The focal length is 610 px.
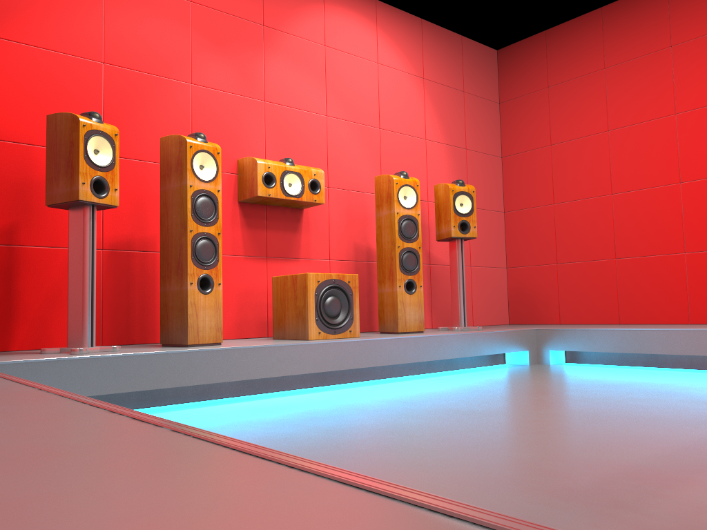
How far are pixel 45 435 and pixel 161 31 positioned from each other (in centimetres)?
320

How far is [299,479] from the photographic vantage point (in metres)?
0.54

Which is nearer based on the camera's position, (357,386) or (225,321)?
(357,386)

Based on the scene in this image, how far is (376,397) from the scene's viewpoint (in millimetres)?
2810

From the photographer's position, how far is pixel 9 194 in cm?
292

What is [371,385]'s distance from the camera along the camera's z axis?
3.29 meters

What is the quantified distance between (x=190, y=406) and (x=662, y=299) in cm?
343

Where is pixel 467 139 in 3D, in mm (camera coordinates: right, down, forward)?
(974, -1069, 5221)

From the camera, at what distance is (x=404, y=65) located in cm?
478

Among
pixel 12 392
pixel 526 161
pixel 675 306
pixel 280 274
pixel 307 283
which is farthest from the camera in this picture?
pixel 526 161

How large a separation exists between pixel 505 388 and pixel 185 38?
2.66 m

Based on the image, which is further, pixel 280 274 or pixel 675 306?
pixel 675 306

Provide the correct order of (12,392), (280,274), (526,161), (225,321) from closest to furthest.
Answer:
1. (12,392)
2. (225,321)
3. (280,274)
4. (526,161)

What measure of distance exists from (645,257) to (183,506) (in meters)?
4.65

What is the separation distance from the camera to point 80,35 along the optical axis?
10.5 ft

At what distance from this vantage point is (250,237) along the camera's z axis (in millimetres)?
3766

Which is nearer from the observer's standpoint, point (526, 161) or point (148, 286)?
point (148, 286)

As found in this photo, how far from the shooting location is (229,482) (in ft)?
1.74

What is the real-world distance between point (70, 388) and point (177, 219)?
963 mm

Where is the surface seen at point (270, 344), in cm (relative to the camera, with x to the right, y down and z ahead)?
(-39, 37, 287)

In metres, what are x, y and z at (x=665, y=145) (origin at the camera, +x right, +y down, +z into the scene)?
(2.26, -0.86, 4.43)

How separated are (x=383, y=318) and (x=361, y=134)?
138cm

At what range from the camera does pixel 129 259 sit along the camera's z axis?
327cm
